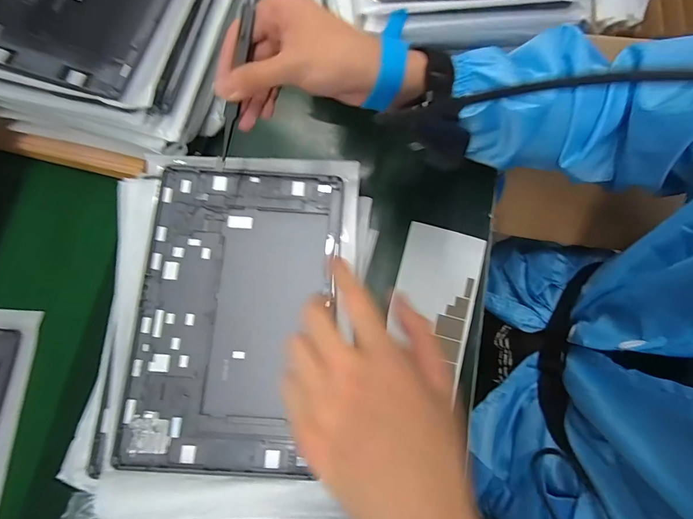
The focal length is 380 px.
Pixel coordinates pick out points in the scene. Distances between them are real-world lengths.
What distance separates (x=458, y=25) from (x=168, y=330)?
1.175ft

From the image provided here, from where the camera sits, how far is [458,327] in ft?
1.24

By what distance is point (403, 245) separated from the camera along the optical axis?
40.2 centimetres

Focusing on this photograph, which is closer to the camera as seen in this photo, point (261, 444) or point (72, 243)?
point (261, 444)

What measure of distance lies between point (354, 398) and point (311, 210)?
0.20m

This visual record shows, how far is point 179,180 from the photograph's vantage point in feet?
1.14

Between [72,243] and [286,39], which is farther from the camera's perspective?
[72,243]

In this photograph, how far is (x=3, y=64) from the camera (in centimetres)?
31.5

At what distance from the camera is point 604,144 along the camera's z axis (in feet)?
1.07

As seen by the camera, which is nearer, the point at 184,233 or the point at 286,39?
the point at 286,39

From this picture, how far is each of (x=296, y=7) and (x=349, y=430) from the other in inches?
10.89

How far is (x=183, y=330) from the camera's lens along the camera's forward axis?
32.2 cm

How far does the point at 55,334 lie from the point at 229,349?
0.22 metres

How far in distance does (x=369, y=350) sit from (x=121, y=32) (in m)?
0.36

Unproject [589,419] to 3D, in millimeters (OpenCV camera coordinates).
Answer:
(234, 154, 363)

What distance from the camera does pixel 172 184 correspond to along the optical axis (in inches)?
13.67

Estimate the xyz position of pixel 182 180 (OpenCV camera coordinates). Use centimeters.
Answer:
(-15.2, -7.3, 34.9)

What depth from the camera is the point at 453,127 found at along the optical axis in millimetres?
289

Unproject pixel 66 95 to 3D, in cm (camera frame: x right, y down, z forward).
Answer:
(-23.6, -13.9, 31.7)

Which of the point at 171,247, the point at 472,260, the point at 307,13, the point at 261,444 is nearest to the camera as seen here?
the point at 307,13

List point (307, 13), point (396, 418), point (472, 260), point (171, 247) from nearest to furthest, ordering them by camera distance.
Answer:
point (396, 418) < point (307, 13) < point (171, 247) < point (472, 260)

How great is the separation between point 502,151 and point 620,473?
0.989ft

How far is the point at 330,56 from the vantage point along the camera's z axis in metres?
0.27
